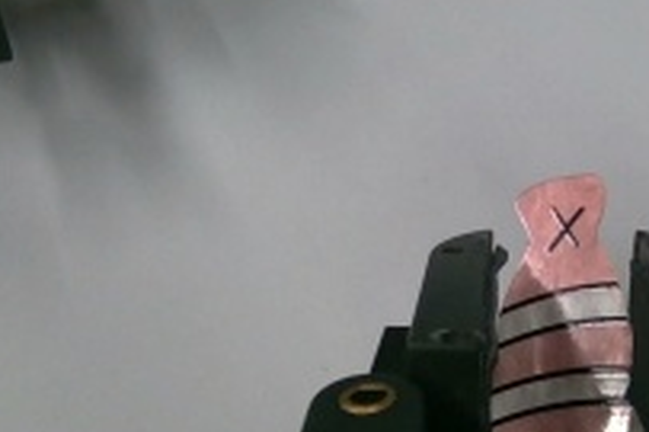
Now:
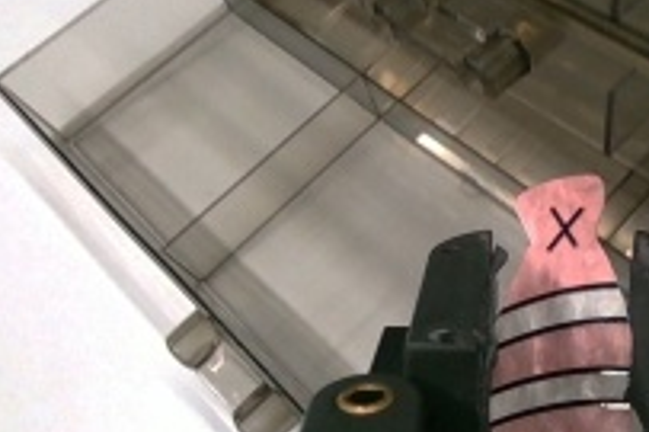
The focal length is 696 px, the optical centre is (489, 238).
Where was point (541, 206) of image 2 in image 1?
moved
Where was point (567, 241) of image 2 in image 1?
moved
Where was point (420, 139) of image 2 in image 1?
out of view
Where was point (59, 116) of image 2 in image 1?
out of view
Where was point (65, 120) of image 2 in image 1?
out of view
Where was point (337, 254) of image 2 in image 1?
out of view
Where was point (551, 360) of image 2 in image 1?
moved
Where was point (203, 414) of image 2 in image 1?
out of view
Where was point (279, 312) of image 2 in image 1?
out of view
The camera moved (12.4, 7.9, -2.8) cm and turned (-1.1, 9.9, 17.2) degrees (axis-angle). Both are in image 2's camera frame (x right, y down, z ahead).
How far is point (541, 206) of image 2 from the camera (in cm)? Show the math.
Same point in image 1: it moved, so can't triangulate
Estimated depth ≈ 10.1 cm
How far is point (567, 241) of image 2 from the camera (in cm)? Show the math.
Same point in image 1: it moved, so can't triangulate
Estimated depth ≈ 9.7 cm
